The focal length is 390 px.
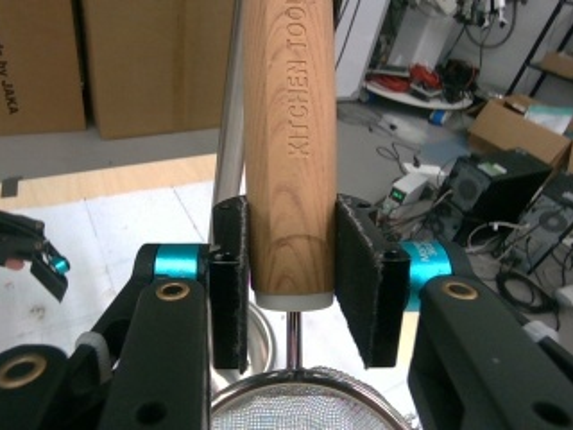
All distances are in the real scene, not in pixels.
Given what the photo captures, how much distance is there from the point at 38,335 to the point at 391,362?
400mm

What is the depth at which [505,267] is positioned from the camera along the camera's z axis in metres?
1.629

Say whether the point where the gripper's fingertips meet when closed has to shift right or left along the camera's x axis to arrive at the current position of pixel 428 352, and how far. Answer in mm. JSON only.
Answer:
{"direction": "right", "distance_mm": 27}

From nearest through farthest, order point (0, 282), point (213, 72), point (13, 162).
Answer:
point (0, 282) < point (13, 162) < point (213, 72)

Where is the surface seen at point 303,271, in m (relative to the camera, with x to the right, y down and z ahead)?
(0.004, 0.014, 0.098)

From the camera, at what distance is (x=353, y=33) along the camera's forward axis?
232.4 centimetres

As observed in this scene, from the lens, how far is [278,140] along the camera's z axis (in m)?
0.098

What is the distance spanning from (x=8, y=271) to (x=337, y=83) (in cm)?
234.6

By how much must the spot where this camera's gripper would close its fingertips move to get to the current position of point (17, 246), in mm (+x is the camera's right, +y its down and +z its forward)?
(-221, 20, 189)

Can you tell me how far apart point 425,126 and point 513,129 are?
0.517 m

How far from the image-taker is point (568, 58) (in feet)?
8.391

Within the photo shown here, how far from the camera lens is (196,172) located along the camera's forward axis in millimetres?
658

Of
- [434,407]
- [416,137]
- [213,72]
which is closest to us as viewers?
[434,407]

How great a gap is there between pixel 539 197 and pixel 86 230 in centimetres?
157.9

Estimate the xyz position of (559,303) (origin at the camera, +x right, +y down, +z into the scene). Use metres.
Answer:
(1.012, 0.331, 1.545)

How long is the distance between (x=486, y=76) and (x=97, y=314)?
3.349 metres

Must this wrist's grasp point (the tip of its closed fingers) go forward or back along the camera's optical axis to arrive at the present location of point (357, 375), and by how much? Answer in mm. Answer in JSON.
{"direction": "forward", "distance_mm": 294}

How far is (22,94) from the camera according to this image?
160.2cm

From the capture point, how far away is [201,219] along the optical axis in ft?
1.794

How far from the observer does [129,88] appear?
1.712 metres

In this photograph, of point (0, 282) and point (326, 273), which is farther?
point (0, 282)

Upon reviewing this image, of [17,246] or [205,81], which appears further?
[205,81]

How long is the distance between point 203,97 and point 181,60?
22.4 cm

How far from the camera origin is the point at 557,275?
5.592 ft

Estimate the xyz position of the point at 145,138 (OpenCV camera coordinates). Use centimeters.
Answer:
(-70.8, -38.3, 190.0)

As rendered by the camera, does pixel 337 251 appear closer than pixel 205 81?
Yes

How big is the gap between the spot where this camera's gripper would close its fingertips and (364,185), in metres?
1.914
